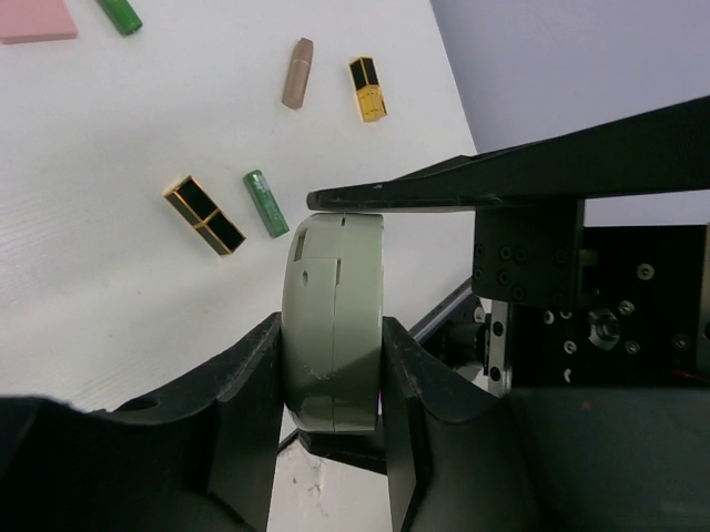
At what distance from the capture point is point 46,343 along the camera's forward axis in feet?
1.01

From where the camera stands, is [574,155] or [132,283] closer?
[574,155]

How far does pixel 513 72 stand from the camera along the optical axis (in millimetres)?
698

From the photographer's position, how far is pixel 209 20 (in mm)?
415

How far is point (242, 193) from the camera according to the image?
42.4 cm

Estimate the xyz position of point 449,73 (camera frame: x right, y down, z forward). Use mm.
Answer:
(160, -321, 693)

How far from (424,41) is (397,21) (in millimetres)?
61

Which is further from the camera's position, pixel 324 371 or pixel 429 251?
pixel 429 251

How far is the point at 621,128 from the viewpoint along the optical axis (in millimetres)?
112

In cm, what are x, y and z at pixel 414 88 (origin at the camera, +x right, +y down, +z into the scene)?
(9.3, -26.8, 62.7)

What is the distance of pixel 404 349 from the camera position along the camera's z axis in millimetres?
106

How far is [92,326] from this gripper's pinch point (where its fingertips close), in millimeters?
263

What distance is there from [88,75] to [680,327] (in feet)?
1.35

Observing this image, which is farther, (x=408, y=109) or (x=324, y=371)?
(x=408, y=109)

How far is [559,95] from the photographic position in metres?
0.67

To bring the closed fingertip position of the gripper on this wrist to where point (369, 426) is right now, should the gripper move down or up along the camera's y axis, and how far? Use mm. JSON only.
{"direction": "down", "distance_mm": 27}

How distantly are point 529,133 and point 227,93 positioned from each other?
519mm

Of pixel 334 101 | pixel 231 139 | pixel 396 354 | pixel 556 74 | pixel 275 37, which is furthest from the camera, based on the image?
pixel 556 74

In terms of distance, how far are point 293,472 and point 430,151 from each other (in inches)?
18.38

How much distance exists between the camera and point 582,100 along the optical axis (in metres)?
0.65

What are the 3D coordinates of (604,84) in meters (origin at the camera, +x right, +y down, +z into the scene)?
(0.371, -0.275, 0.627)

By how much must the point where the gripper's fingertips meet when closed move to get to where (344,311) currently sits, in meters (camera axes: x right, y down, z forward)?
(0.004, -0.006, -0.030)

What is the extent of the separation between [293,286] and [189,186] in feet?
0.93

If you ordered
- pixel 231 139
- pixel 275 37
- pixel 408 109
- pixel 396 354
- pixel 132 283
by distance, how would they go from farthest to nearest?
1. pixel 408 109
2. pixel 275 37
3. pixel 231 139
4. pixel 132 283
5. pixel 396 354

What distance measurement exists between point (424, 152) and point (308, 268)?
546 mm

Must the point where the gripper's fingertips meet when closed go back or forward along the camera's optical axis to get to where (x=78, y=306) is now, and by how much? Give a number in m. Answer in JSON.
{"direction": "forward", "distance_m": 0.174}

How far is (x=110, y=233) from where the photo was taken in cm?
34.2
